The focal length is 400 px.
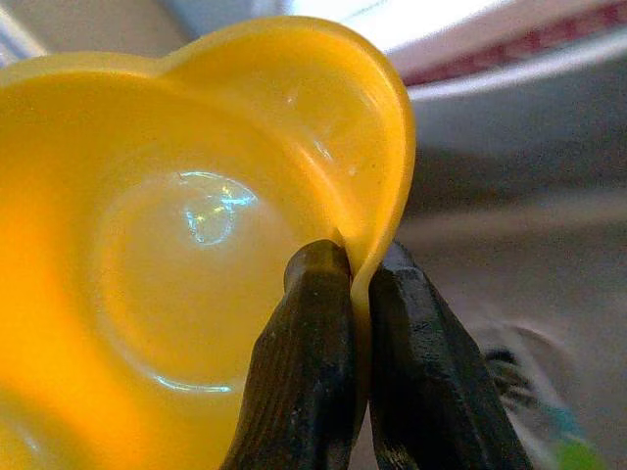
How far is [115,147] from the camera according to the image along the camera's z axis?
4.34 inches

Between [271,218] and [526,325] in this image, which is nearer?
[271,218]

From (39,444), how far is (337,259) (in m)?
0.128

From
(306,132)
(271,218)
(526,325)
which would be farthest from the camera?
(526,325)

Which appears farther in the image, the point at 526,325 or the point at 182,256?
the point at 526,325

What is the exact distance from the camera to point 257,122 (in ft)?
0.317

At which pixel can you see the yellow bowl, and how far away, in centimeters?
[168, 236], 12.1 centimeters

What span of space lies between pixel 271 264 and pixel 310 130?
42 mm

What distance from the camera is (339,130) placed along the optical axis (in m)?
0.086

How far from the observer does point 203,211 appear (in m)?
0.118

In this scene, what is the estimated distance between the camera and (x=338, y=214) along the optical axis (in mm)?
94

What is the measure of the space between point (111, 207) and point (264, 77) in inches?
2.67

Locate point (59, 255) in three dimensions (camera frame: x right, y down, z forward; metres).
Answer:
(-0.078, 0.008, 0.121)

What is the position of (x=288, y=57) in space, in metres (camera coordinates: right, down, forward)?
(-0.004, -0.033, 0.076)

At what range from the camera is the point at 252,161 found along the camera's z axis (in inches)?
4.20

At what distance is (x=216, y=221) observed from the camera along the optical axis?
0.118 m

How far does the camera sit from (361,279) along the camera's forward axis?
71 mm
